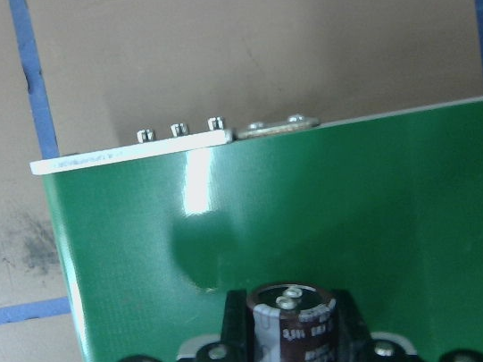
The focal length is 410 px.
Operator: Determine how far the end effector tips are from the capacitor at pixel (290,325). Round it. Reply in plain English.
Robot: The distance separating the capacitor at pixel (290,325) from the fingertips is 0.03 m.
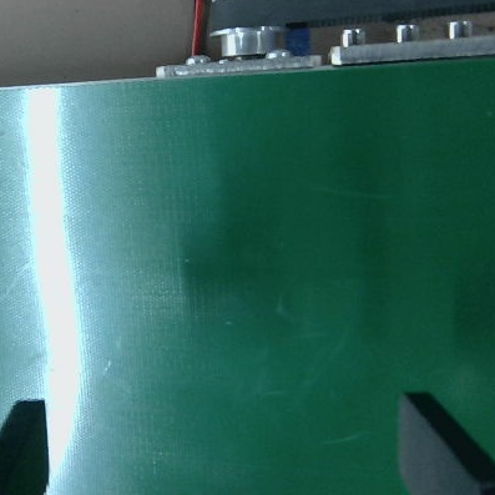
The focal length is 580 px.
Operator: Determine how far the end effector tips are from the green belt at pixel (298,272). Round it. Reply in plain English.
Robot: The distance separating the green belt at pixel (298,272) from the fingertips is 0.05 m.
